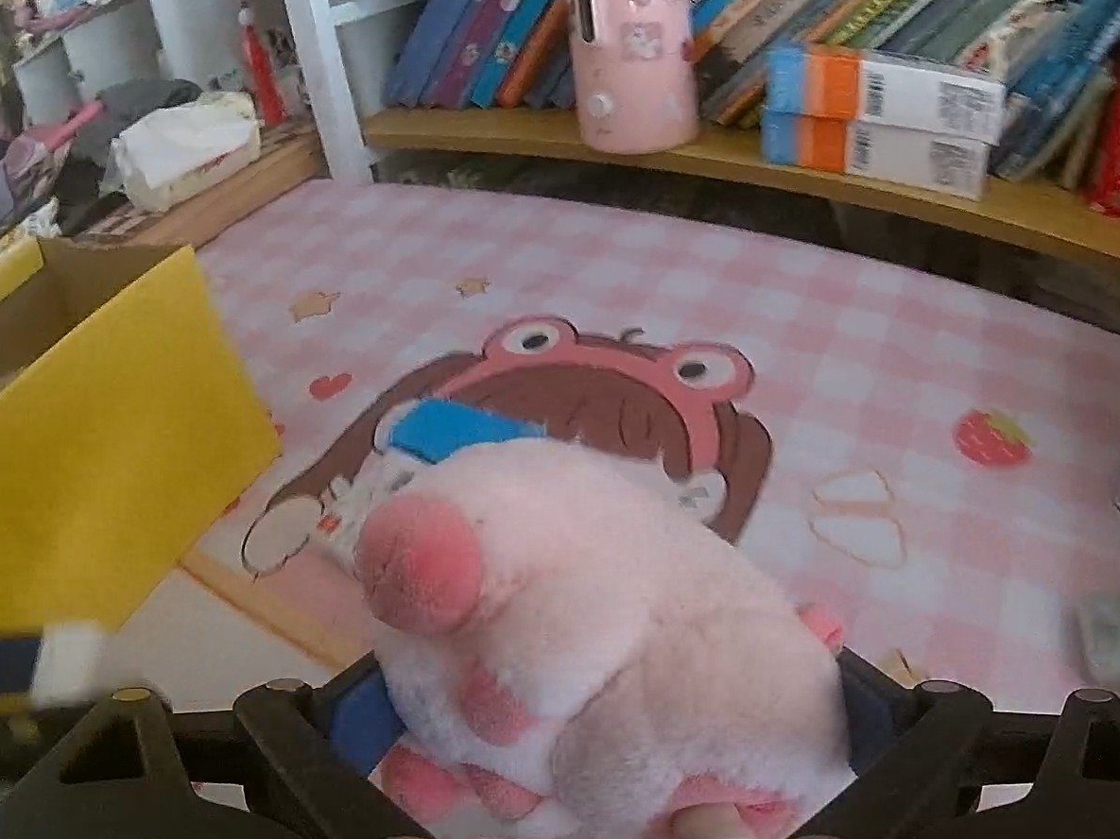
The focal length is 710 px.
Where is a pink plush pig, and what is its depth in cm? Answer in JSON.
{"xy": [594, 669], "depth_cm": 9.7}
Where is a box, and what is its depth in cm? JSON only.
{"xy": [74, 421], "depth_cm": 21.4}
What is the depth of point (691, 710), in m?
0.097
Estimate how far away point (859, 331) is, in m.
0.350
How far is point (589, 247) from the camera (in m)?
0.436
